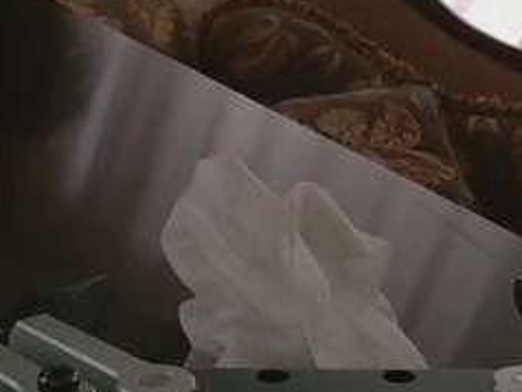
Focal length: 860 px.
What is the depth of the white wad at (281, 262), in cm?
25.2
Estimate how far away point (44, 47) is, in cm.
45.0
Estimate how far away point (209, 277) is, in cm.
24.0
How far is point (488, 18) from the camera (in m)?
2.211
